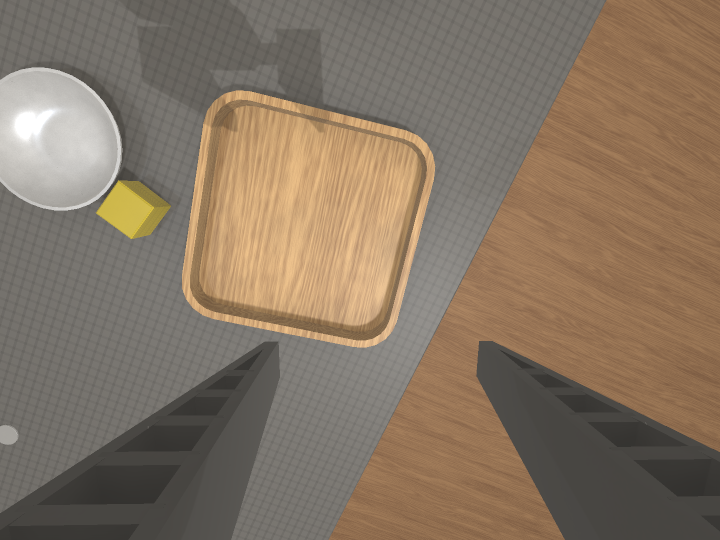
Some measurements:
Checking the bowl at (56, 140) against the coin at (8, 434), the farther from the camera turns out to be the coin.
Between the tray at (304, 219) and point (659, 204), the lens is nearest to the tray at (304, 219).
The Euclidean distance from the coin at (8, 434) to the block at (133, 209) measures 32.9 cm.
